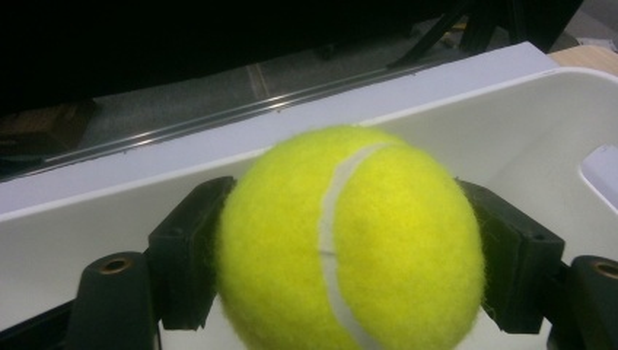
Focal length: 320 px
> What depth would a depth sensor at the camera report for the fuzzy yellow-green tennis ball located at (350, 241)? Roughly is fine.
The distance from the camera to the fuzzy yellow-green tennis ball located at (350, 241) is 0.06 metres.
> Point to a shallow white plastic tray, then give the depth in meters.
(512, 123), 0.15 metres
